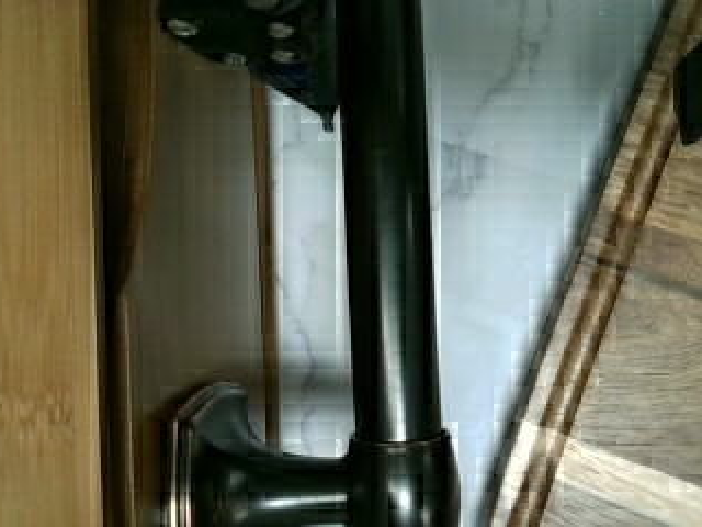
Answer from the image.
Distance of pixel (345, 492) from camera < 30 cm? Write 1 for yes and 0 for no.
1
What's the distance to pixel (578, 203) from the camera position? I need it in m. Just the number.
0.233
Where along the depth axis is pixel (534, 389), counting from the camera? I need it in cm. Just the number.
22.2
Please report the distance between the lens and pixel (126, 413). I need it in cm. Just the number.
13.2
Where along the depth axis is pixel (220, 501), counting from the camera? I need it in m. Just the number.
0.159
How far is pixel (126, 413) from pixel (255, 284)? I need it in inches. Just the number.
3.8
